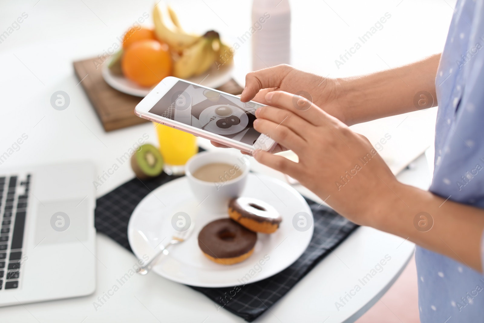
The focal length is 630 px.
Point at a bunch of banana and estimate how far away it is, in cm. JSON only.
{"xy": [188, 44], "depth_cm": 110.8}
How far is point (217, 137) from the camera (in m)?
0.71
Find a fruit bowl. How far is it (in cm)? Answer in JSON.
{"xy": [142, 91], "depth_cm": 104.7}
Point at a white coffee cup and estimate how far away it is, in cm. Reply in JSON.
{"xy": [220, 188], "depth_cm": 78.8}
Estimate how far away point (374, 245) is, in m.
0.78
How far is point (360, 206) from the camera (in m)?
0.61
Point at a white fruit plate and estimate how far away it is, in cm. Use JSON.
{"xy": [190, 252], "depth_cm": 76.2}
